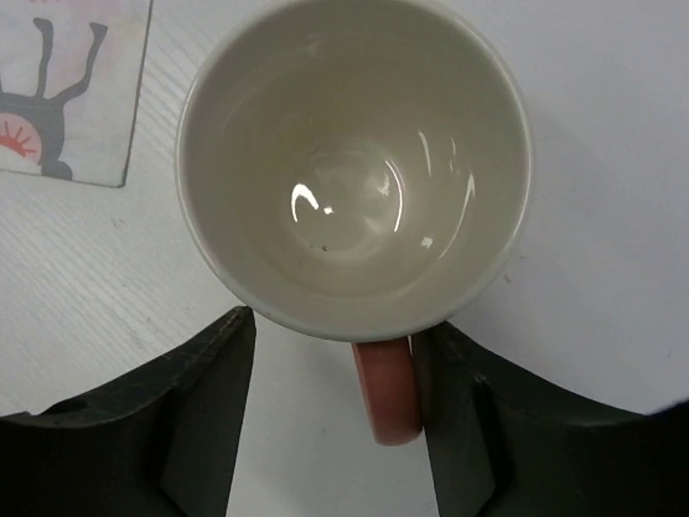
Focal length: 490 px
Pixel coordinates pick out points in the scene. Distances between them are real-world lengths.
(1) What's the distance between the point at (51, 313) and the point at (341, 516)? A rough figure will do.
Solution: 6 in
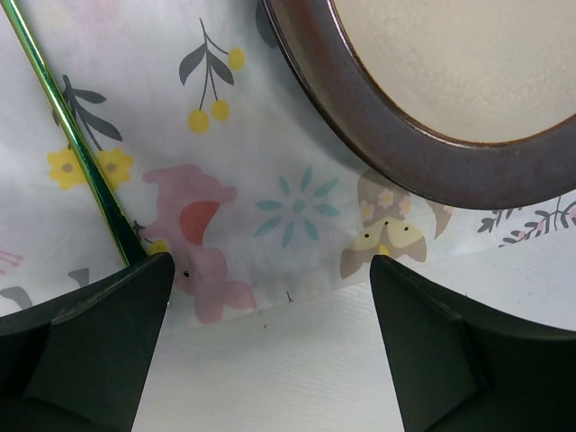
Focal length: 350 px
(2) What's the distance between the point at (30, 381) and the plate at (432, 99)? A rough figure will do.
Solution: 6 in
